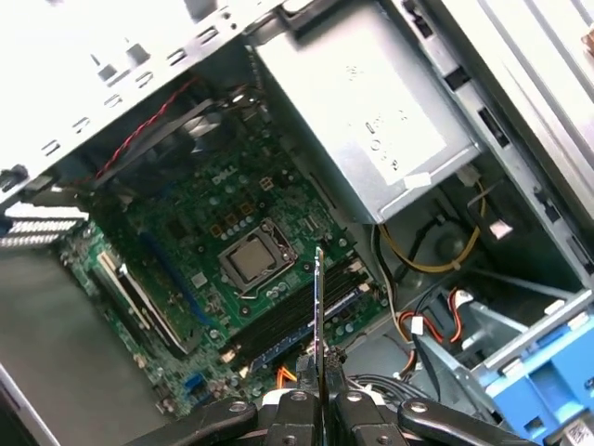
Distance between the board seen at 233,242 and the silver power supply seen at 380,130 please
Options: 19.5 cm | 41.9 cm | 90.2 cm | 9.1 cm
19.5 cm
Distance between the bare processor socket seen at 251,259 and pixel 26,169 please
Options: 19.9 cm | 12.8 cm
19.9 cm
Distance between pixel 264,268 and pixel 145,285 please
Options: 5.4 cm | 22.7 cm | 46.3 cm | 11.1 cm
11.1 cm
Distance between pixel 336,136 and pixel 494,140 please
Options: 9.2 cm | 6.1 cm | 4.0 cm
9.2 cm
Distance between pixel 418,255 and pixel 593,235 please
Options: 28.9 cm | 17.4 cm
17.4 cm
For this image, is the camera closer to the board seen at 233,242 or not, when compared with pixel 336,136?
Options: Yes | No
No
